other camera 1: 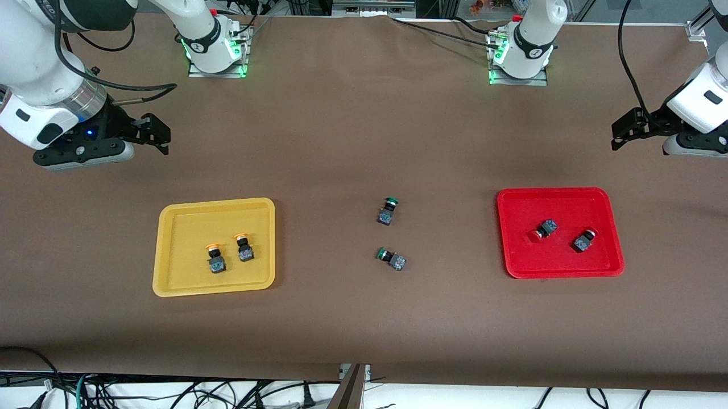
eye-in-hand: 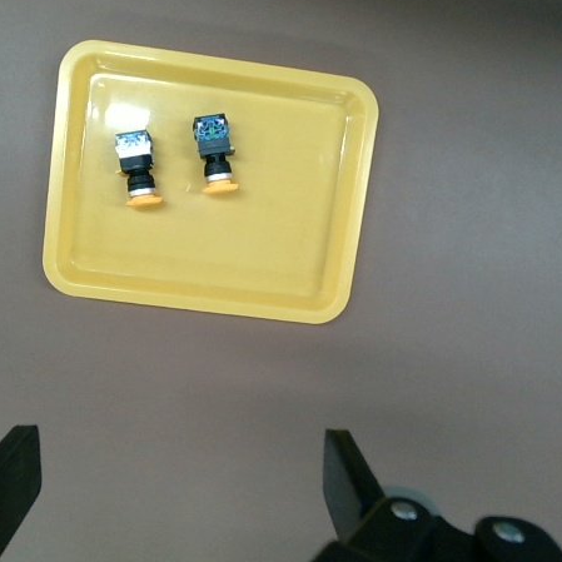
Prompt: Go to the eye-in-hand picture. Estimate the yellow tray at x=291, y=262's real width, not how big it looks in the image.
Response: I'd say 33.8 cm.

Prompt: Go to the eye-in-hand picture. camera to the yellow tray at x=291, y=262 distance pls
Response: 55.1 cm.

